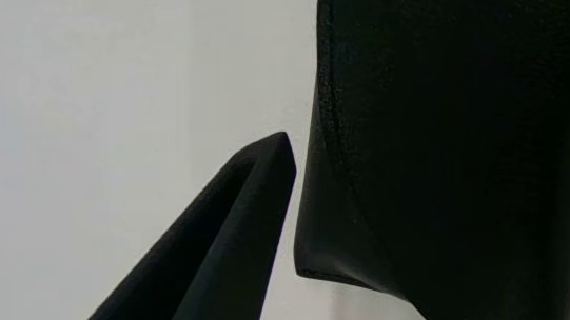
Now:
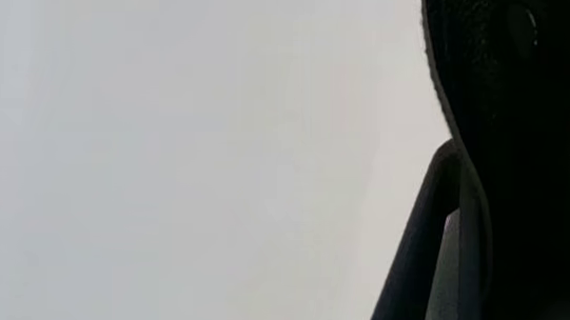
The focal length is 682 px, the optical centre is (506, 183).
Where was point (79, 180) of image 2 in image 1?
out of view
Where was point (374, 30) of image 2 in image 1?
[216, 21]
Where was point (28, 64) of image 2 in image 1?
out of view
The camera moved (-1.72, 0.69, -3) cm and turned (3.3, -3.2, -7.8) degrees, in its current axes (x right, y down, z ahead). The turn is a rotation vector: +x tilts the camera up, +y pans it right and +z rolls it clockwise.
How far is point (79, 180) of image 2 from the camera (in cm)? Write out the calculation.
In image 1: out of view, so can't triangulate
Depth ≈ 22.2 cm
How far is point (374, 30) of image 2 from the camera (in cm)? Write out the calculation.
In image 1: (216, 21)
Lens distortion: small
Without the rotation = (216, 21) rotated by (-3.3, 3.2, 7.8) degrees = (284, 31)
Parallax in x = 284 - 374 = -90 px
Pixels from centre = 284 - 506 = -222 px
Depth = (focal length * move right - pixels from centre * move ahead) / parallax = (682 * (-1.72) - (-222) * (-3)) / (-90) = (-1173.04 - 666) / (-90) = -1839.04 / (-90) = 20.4 cm
